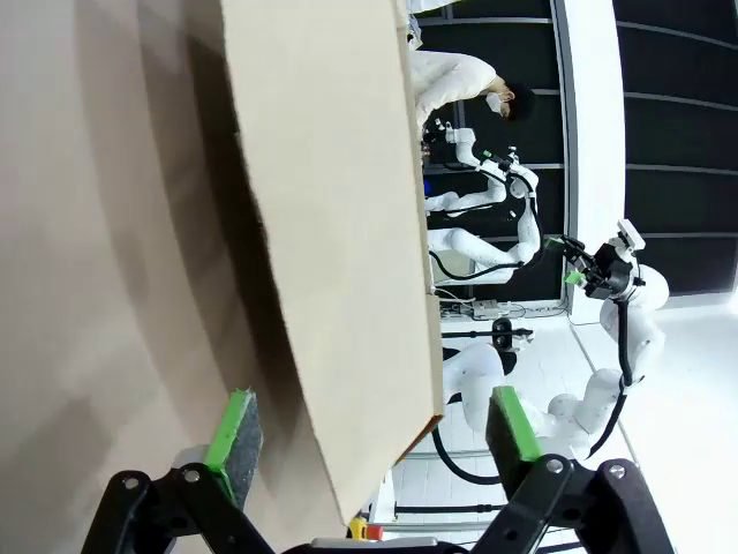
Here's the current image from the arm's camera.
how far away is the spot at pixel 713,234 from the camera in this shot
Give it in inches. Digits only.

168.6

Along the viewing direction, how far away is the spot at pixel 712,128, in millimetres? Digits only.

3718

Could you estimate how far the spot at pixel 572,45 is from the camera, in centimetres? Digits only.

359.3

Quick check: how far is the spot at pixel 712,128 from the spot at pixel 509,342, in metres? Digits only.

4.558

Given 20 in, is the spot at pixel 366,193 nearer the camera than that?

yes

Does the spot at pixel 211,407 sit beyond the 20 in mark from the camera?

no

